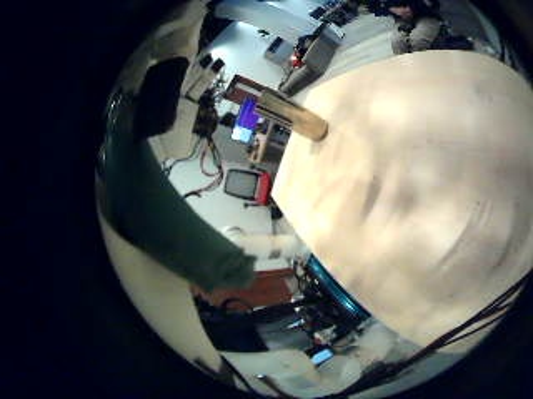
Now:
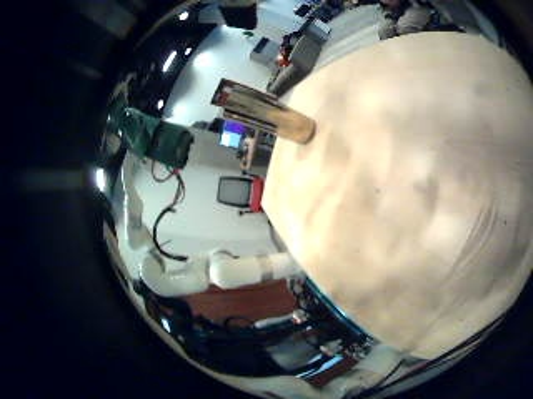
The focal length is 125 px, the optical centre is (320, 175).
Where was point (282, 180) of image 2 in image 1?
[295, 172]
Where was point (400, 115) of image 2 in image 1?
[399, 122]
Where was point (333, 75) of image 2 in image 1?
[347, 83]
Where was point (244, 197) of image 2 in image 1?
[250, 189]
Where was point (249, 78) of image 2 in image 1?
[262, 76]
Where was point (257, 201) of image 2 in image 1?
[264, 194]
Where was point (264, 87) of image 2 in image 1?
[276, 86]
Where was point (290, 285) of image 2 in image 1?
[293, 266]
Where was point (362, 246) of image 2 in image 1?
[363, 224]
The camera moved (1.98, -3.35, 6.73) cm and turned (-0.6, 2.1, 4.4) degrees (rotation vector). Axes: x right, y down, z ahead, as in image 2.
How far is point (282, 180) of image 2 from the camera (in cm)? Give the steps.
Same point in image 1: (295, 172)
Lens distortion: small
With the camera's turn undone = (295, 172) rotated by (0.6, -2.1, -4.4) degrees = (290, 173)
Shift in x = 290 - 282 = 8 px, too small to triangulate
Depth ≈ 53.2 cm
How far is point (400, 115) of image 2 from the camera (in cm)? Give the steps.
Same point in image 1: (399, 122)
Lens distortion: too large to triangulate
Depth ≈ 20.1 cm
